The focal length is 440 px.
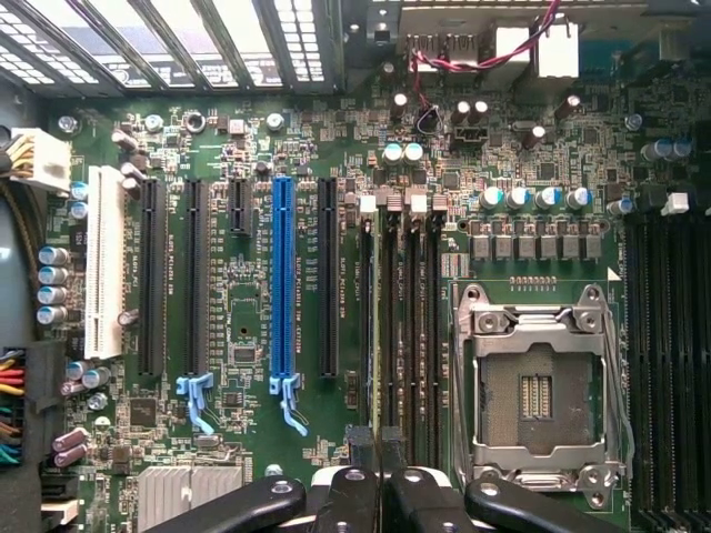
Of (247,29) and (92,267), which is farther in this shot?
(92,267)

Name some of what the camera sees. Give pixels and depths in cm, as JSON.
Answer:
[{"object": "CPU socket", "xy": [537, 393], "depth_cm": 20.2}, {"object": "ram", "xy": [376, 334], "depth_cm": 20.0}]

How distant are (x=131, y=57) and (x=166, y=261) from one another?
0.291ft

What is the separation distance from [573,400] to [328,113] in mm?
178

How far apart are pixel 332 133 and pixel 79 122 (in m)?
0.124

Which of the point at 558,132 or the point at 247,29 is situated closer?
the point at 247,29

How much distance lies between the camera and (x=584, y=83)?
0.691ft

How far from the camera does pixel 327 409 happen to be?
20.5 cm

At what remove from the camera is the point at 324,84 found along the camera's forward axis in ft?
0.665

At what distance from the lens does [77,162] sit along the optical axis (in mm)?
211

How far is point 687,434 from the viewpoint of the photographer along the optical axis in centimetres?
20.0

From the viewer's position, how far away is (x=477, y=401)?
201 millimetres

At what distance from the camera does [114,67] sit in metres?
0.189

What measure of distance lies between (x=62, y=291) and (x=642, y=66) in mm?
290

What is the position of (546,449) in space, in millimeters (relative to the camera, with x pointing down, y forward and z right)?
(82, 200, 88)

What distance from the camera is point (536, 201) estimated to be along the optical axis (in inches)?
8.13

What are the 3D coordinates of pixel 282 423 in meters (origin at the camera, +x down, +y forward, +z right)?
(0.071, 0.205, -0.034)
